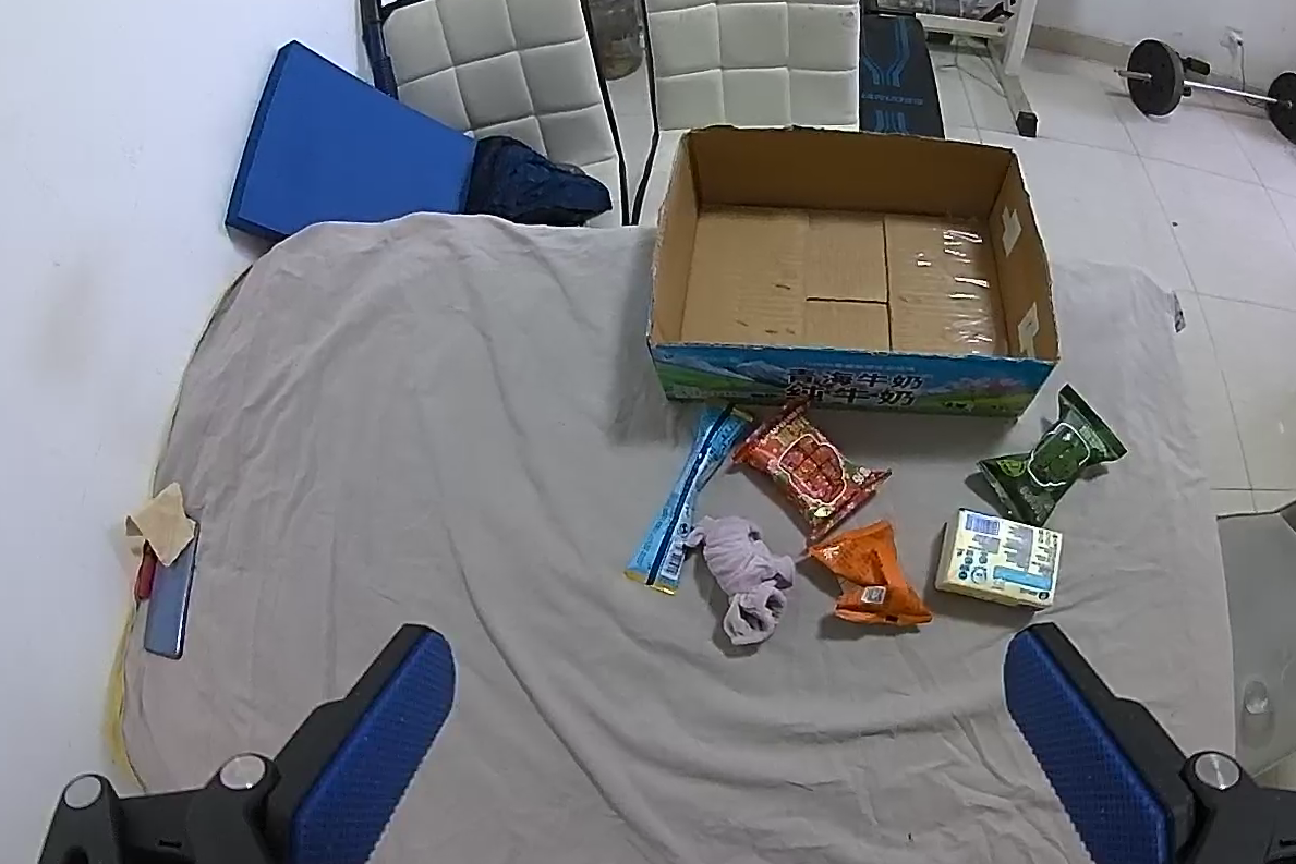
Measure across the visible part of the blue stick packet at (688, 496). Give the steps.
Real span: about 16.3 cm
Edges: (648, 585), (728, 409)
Span in pixels = sqrt((728 - 648)^2 + (585 - 409)^2) = 193 px
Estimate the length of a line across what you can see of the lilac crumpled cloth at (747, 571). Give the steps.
Real span: about 9.9 cm
Edges: (725, 516), (773, 633)
Span in pixels = sqrt((773 - 725)^2 + (633 - 516)^2) = 126 px
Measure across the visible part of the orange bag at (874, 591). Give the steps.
Real span: about 8.1 cm
Edges: (847, 530), (889, 625)
Span in pixels = sqrt((889 - 847)^2 + (625 - 530)^2) = 104 px
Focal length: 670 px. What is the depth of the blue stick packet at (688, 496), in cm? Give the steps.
Depth = focal length * real span / span in pixels = 670 * 16.3 / 193 = 56.6 cm
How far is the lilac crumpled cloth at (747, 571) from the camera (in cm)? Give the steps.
Depth = focal length * real span / span in pixels = 670 * 9.9 / 126 = 52.6 cm
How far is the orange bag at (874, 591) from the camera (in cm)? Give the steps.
Depth = focal length * real span / span in pixels = 670 * 8.1 / 104 = 52.2 cm
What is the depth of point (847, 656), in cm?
48.8
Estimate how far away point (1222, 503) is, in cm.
122.0
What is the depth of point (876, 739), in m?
0.458
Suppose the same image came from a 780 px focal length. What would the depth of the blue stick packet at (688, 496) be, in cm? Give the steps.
Depth = focal length * real span / span in pixels = 780 * 16.3 / 193 = 65.9 cm
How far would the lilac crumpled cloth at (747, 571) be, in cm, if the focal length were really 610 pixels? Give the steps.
Depth = focal length * real span / span in pixels = 610 * 9.9 / 126 = 47.9 cm
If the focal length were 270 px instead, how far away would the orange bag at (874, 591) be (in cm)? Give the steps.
Depth = focal length * real span / span in pixels = 270 * 8.1 / 104 = 21.0 cm
